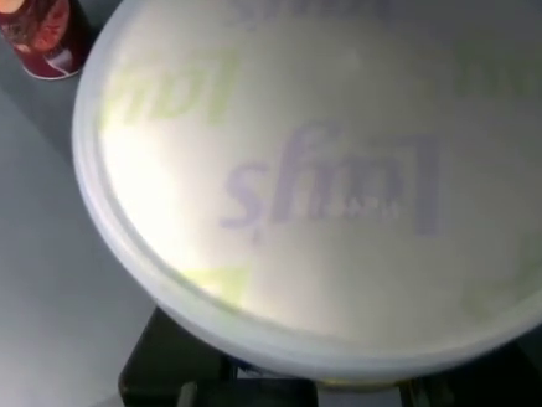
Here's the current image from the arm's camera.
Q: What depth would a depth sensor at the camera report for the point at (11, 68) (millimeters)? Answer in a sentence.
A: The point at (11, 68) has a depth from the camera of 356 millimetres.
Q: How far does the point at (99, 11) lie from the point of view of this shot (millimeters)? Answer in a sentence.
A: Along the camera's viewing axis, the point at (99, 11) is 389 millimetres out.
Q: does the camera sit more than 170 millimetres from the point at (37, 391)
Write 1 for yes and 0 for no.
A: 1
Q: Quick one: depth of the point at (20, 118) (millimeters)? Answer in a sentence.
A: Seen from the camera, the point at (20, 118) lies at a depth of 326 millimetres.
Q: If I'm looking through this camera, how far away is the point at (92, 375) (millimeters)? Answer in a sentence.
A: The distance from the camera to the point at (92, 375) comes out to 226 millimetres.
Q: how about the point at (66, 323), is it farther than 460 millimetres from the camera
Write 1 for yes and 0 for no.
A: 0
Q: depth from camera for the point at (50, 402)
[millimeters] Answer in a sentence.
A: The depth of the point at (50, 402) is 220 millimetres.
